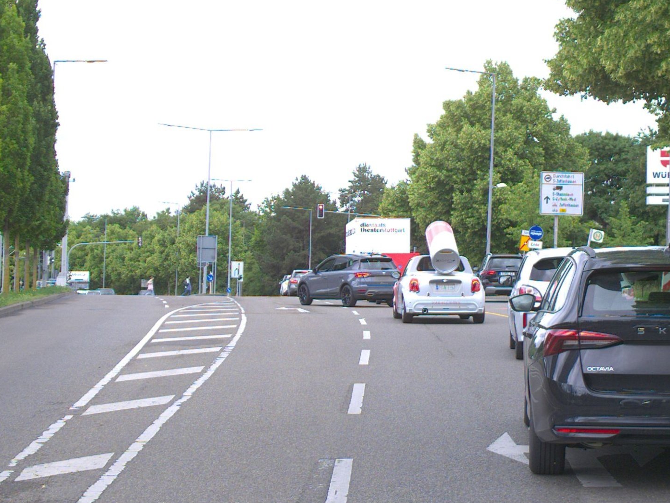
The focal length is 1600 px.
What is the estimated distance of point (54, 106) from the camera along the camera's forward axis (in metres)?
52.1

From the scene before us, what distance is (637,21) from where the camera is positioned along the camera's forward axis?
875 inches

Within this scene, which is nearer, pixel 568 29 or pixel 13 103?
pixel 568 29

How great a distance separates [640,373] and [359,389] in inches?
295

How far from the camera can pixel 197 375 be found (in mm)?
18176

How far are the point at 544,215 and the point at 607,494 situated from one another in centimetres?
6291

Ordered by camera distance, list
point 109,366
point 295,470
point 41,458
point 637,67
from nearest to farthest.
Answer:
point 295,470 < point 41,458 < point 109,366 < point 637,67

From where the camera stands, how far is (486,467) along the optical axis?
10695mm

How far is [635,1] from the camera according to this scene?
2401cm

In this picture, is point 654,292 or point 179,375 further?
point 179,375

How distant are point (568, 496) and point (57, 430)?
4955 mm

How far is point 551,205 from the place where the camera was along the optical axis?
213 feet

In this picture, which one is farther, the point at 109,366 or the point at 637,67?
the point at 637,67

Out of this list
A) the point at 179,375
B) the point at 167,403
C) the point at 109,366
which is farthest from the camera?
the point at 109,366

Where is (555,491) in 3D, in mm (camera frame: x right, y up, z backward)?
(1353, -1459, -9770)

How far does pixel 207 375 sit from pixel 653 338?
983 centimetres

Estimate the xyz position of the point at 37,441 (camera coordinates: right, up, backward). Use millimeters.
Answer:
(-2249, -1429, -12107)

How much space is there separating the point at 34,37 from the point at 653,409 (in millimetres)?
40510

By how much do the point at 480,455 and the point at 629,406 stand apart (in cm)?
247

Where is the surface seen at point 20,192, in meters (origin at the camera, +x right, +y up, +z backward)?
(-9.27, 1.72, -47.11)

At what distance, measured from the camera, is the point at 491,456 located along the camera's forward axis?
1136 centimetres

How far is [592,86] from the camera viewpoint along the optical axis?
24.3 m

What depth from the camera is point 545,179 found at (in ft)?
238
